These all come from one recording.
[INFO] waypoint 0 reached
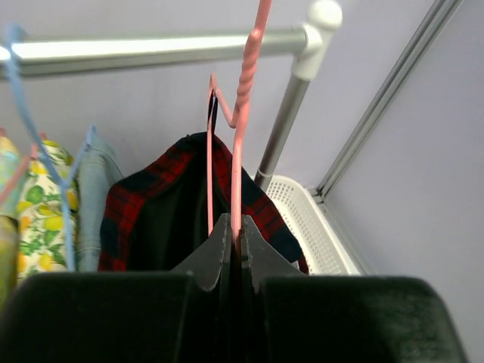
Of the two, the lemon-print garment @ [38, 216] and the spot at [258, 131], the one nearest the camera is the lemon-print garment @ [38, 216].
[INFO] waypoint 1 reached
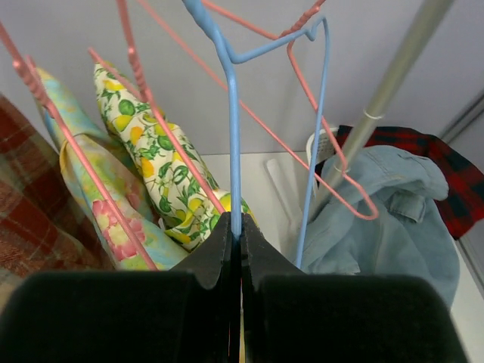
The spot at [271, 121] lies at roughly 64 centimeters from the camera.
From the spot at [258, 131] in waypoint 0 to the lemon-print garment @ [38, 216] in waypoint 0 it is 46 centimeters.
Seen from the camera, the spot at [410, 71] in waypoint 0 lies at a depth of 64 centimeters.
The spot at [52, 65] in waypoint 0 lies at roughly 15 centimeters from the camera.
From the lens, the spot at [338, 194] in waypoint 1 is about 47 centimeters away.
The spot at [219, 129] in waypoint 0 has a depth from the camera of 61 centimeters.
